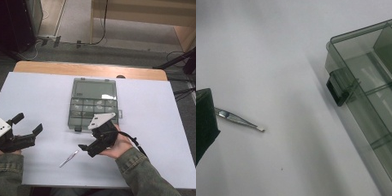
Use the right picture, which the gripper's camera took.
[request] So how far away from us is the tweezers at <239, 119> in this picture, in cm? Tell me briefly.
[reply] Looking through the camera, the tweezers at <239, 119> is about 17.7 cm away.
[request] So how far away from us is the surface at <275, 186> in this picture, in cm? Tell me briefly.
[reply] Looking through the camera, the surface at <275, 186> is about 15.2 cm away.
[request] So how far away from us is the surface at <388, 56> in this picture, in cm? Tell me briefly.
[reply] Looking through the camera, the surface at <388, 56> is about 19.5 cm away.
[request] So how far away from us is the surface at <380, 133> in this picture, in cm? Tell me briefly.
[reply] Looking through the camera, the surface at <380, 133> is about 14.3 cm away.
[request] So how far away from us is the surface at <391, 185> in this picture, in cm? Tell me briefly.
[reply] Looking through the camera, the surface at <391, 185> is about 15.4 cm away.
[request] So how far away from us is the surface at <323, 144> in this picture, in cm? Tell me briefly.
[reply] Looking through the camera, the surface at <323, 144> is about 16.8 cm away.
